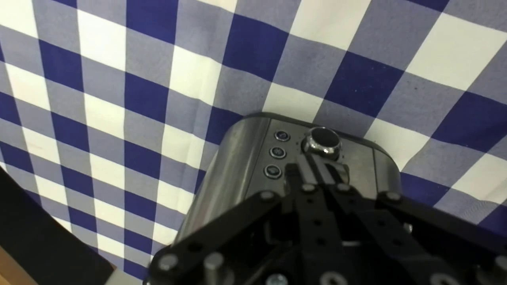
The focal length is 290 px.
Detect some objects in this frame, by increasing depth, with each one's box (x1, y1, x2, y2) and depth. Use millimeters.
1. silver metal toaster: [175, 113, 401, 242]; 196 mm
2. blue white checkered tablecloth: [0, 0, 507, 278]; 300 mm

